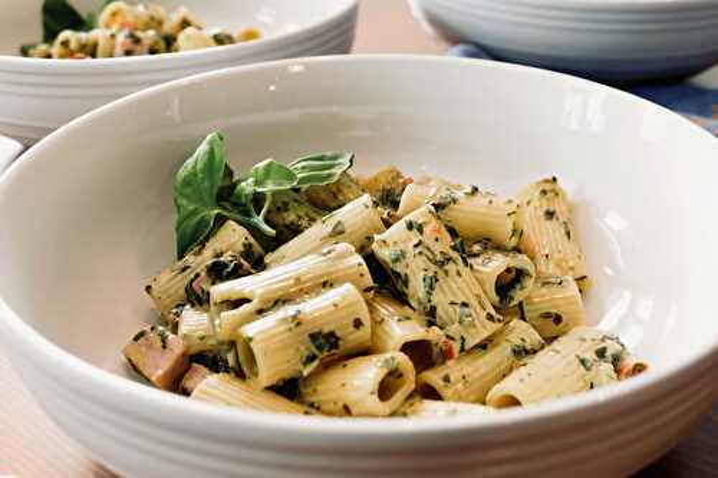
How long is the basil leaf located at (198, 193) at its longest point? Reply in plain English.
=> Roughly 3.9 cm.
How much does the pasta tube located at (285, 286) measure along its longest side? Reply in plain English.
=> I make the pasta tube located at (285, 286) about 4.4 cm.
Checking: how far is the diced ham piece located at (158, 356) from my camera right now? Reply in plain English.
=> It's about 41.6 cm away.
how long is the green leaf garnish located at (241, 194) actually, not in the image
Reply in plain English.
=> Around 5.6 cm, longest side.
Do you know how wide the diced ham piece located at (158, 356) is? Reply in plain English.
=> That'd be about 1.4 cm.
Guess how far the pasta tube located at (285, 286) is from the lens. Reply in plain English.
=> Somewhere near 41.5 cm.
